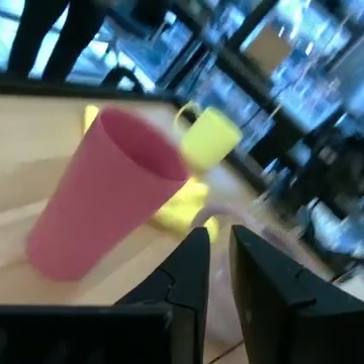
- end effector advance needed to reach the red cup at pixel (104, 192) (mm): 100
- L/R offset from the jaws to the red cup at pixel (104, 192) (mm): left: 60
